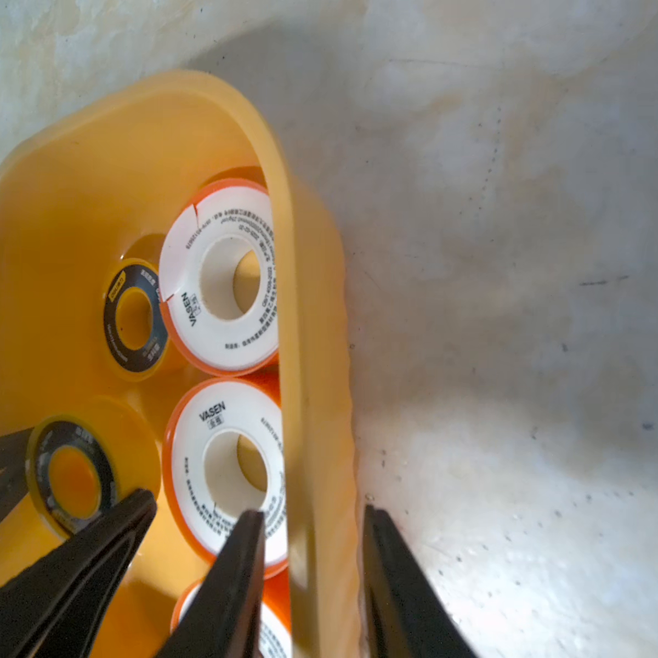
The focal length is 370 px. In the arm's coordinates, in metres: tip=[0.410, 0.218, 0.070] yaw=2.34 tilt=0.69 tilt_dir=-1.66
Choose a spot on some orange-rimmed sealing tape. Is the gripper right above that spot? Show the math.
Orange-rimmed sealing tape: pixel (276, 629)
Where the gripper would land: (369, 465)
Offset right in the image ≈ -0.025 m
Offset up in the image ≈ -0.050 m
Image right, in the arm's axes = (cos(yaw), sin(yaw)) = (cos(2.34), sin(2.34)) = (-0.696, 0.718)
Image up, in the arm's axes = (-sin(yaw), cos(yaw)) = (-0.718, -0.696)
Move = offset right * image right + offset up * image up = -0.025 * (-0.696, 0.718) + (-0.050) * (-0.718, -0.696) = (0.053, 0.017) m
Goal = tip + move = (0.410, 0.218) + (0.053, 0.017) = (0.463, 0.235) m
Distance to move = sqrt(0.053^2 + 0.017^2) = 0.056 m
Lined up (within 0.02 m)? 0.056 >= 0.02, so no
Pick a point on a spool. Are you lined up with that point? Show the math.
Spool: pixel (217, 284)
Where the gripper would land: (369, 465)
Offset right in the image ≈ -0.056 m
Offset up in the image ≈ 0.068 m
Image right, in the arm's axes = (cos(yaw), sin(yaw)) = (cos(2.34), sin(2.34)) = (-0.696, 0.718)
Image up, in the arm's axes = (-sin(yaw), cos(yaw)) = (-0.718, -0.696)
Move = offset right * image right + offset up * image up = -0.056 * (-0.696, 0.718) + 0.068 * (-0.718, -0.696) = (-0.010, -0.088) m
Goal = tip + move = (0.410, 0.218) + (-0.010, -0.088) = (0.400, 0.130) m
Distance to move = sqrt((-0.010)^2 + (-0.088)^2) = 0.089 m
Lined up (within 0.02 m)? 0.089 >= 0.02, so no
